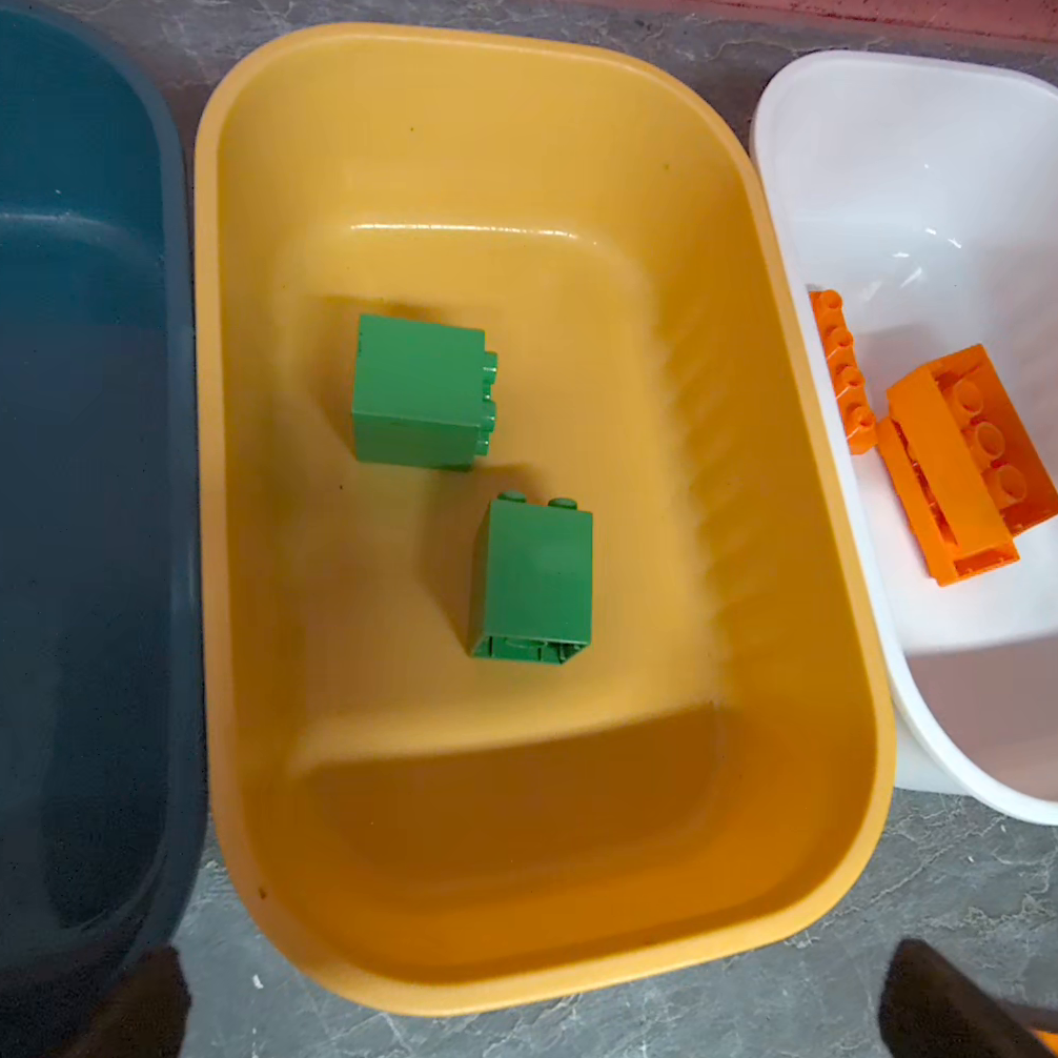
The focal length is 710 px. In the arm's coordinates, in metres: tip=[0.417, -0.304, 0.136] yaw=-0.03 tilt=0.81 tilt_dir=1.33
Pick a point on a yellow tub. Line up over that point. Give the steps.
Yellow tub: at (495, 832)
Going straight down, the gripper lands at: (452, 919)
Error right in the picture ≈ 0.016 m
Error up in the picture ≈ 0.020 m
Picture right, in the arm's axes = (cos(yaw), sin(yaw)) = (cos(-0.03), sin(-0.03)) = (1.000, -0.030)
Picture up, in the arm's axes = (-sin(yaw), cos(yaw)) = (0.030, 1.000)
Move = error right × picture right + error up × picture up = 0.016 × (1.000, -0.030) + 0.020 × (0.030, 1.000) = (0.017, 0.020) m
Target = tip + move = (0.417, -0.304) + (0.017, 0.020) = (0.434, -0.284) m
Length of the move = √(0.017² + 0.020²) = 0.026 m
Lined up to begin with (within 0.02 m)? 0.026 ≥ 0.02, so no
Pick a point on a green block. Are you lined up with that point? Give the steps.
Green block: at (426, 371)
Going straight down, the gripper lands at: (452, 919)
Error right in the picture ≈ -0.012 m
Error up in the picture ≈ 0.143 m
Picture right, in the arm's axes = (cos(yaw), sin(yaw)) = (cos(-0.03), sin(-0.03)) = (1.000, -0.030)
Picture up, in the arm's axes = (-sin(yaw), cos(yaw)) = (0.030, 1.000)
Move = error right × picture right + error up × picture up = -0.012 × (1.000, -0.030) + 0.143 × (0.030, 1.000) = (-0.008, 0.143) m
Target = tip + move = (0.417, -0.304) + (-0.008, 0.143) = (0.409, -0.161) m
Length of the move = √((-0.008)² + 0.143²) = 0.143 m
Lined up (within 0.02 m)? 0.143 ≥ 0.02, so no
